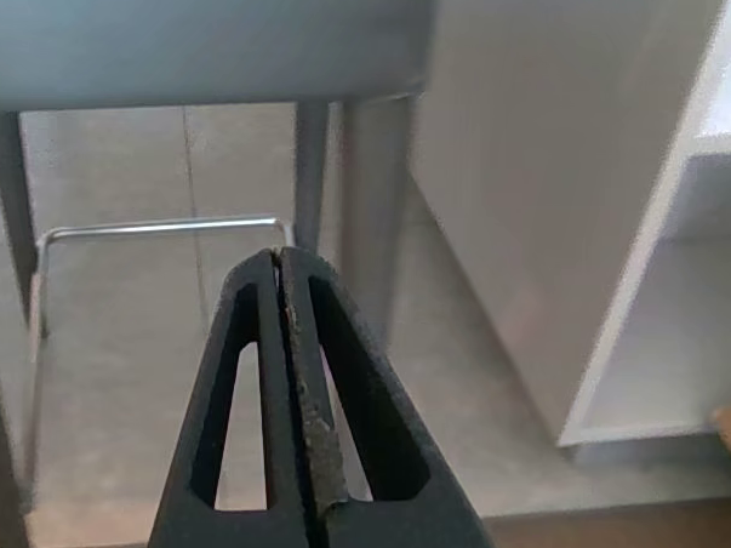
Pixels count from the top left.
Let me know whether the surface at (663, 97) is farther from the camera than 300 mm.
Yep.
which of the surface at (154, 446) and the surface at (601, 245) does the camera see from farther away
The surface at (154, 446).
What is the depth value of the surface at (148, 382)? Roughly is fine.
1000 mm.
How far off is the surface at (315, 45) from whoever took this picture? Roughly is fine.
489 mm.
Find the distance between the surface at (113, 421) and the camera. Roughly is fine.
940 mm.
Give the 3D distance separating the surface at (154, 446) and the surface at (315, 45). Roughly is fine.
596 mm.
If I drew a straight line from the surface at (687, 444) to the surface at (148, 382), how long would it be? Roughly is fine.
670 mm.
